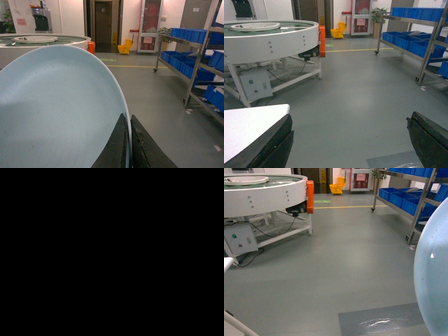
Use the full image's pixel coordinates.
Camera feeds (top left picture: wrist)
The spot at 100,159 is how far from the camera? 0.062 metres
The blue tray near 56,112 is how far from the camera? 0.132 metres
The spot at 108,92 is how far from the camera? 0.116 metres
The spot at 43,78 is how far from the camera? 0.147 metres
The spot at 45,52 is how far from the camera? 0.141 metres
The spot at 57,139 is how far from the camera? 0.121 metres
